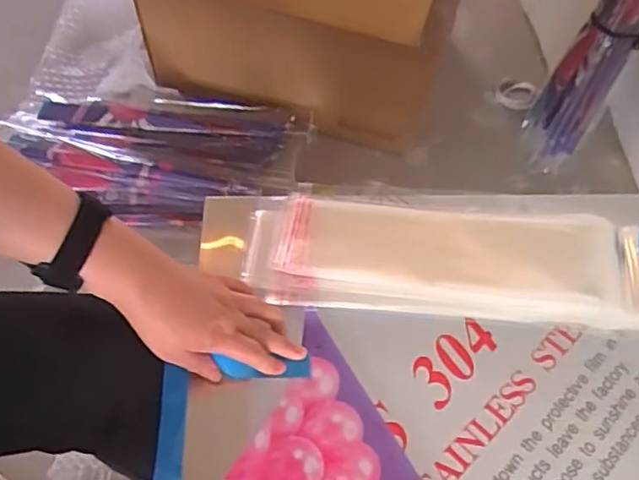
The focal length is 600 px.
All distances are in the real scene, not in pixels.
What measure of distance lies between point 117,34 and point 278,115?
17.93 inches

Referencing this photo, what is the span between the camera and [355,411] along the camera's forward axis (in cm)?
52.3

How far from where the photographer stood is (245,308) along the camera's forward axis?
531 millimetres

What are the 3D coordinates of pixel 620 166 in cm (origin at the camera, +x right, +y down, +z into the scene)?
(61.7, -15.0, 124.3)

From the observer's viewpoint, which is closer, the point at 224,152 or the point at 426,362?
the point at 426,362

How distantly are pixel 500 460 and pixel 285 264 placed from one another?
25.7 cm

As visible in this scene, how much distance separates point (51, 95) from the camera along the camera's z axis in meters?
1.233

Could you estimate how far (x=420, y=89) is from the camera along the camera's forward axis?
42.17 inches

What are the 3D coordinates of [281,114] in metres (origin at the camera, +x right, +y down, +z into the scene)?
(-0.078, -0.255, 1.223)

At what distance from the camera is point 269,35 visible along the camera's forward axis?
107.0 centimetres

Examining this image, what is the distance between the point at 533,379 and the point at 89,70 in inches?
44.62

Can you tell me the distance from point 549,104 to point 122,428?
0.972 m

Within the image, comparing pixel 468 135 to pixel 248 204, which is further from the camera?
pixel 468 135

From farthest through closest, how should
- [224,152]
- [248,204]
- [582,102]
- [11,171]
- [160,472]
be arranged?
[224,152] > [582,102] > [248,204] > [160,472] > [11,171]

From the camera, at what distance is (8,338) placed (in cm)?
52.9

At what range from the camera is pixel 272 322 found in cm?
54.6

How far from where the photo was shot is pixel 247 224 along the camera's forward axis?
63.2 centimetres

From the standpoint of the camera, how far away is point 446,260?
575 mm

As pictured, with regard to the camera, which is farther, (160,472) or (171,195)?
(171,195)

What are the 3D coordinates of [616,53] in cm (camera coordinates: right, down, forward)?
(51.1, -32.0, 104.0)

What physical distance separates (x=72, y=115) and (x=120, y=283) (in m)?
0.882

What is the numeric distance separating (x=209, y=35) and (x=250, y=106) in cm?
18.0

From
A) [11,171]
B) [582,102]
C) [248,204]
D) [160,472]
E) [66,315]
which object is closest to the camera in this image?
[11,171]
